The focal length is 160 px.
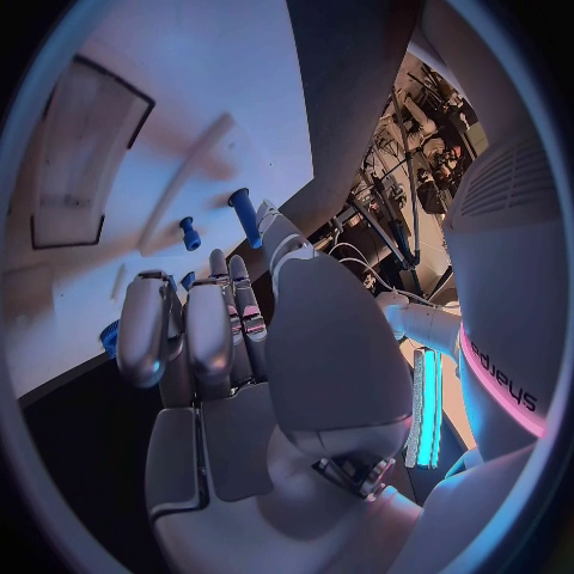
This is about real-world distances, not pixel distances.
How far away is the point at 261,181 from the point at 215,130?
7.8 centimetres

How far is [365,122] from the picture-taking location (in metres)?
0.155

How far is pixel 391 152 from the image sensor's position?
192.8 centimetres

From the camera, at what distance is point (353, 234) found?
1359mm

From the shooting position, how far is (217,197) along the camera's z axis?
12.4cm

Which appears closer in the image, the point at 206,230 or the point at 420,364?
the point at 206,230

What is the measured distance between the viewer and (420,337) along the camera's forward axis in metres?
0.342

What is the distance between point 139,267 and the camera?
115 mm

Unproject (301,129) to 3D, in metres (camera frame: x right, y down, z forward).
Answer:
(0.018, -0.113, 0.119)

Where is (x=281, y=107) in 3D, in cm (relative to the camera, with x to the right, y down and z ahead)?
(0.0, -10.1, 8.7)

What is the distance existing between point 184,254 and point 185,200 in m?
0.070

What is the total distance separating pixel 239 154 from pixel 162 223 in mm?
73

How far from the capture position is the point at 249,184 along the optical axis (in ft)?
0.465

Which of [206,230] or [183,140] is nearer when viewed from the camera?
[183,140]

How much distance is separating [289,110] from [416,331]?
0.496 m

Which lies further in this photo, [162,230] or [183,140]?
[162,230]

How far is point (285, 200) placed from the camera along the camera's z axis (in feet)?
0.739

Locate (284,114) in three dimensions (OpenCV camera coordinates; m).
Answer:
(0.001, -0.102, 0.093)

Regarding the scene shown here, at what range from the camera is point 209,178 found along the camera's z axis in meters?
0.102

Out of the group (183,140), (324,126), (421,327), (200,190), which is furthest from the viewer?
(421,327)

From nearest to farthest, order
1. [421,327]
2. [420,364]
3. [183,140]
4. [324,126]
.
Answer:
1. [183,140]
2. [324,126]
3. [421,327]
4. [420,364]

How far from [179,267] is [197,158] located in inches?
4.78

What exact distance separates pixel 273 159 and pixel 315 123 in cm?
5.0
